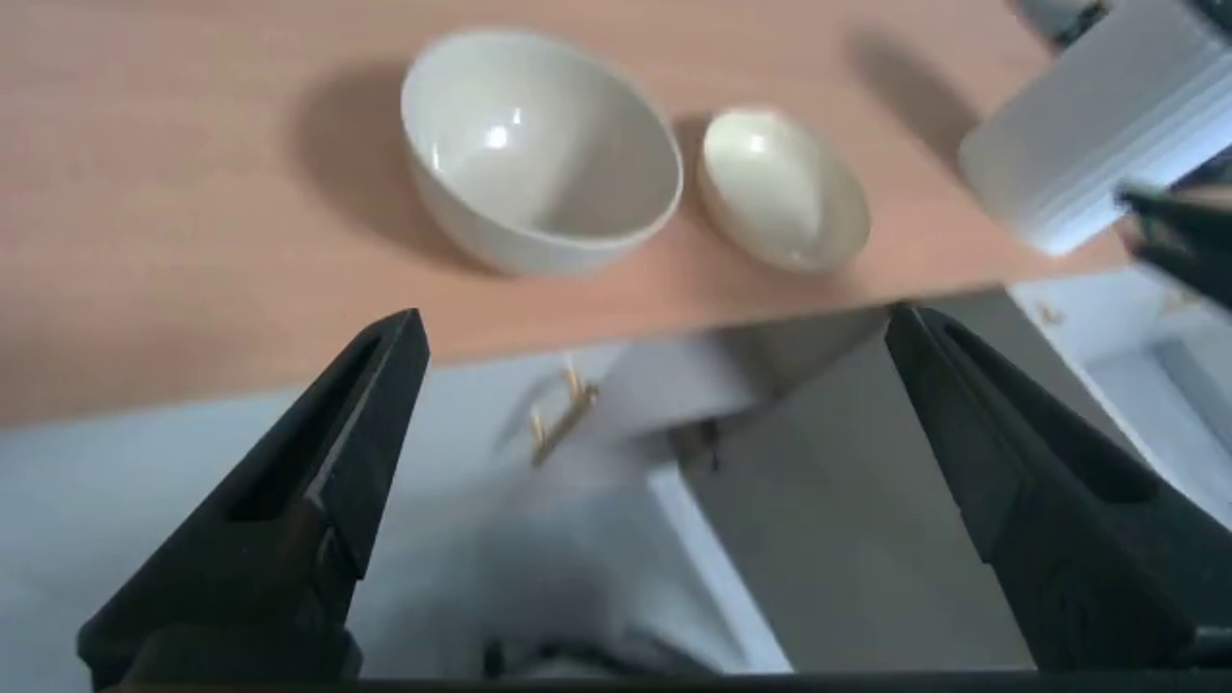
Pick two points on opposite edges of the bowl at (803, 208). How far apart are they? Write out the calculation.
Actual span ≈ 13.7 cm
Endpoints: (702, 141), (862, 247)
Span in the image = sqrt((862 - 702)^2 + (247 - 141)^2) = 192 px
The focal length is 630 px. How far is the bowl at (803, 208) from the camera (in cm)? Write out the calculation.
Depth = focal length * actual span / span in the image = 630 * 13.7 / 192 = 45.0 cm
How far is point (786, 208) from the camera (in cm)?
45.8
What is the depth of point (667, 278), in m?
0.369
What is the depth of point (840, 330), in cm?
74.5
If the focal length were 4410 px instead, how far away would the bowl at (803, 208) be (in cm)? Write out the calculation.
Depth = focal length * actual span / span in the image = 4410 * 13.7 / 192 = 314.7 cm
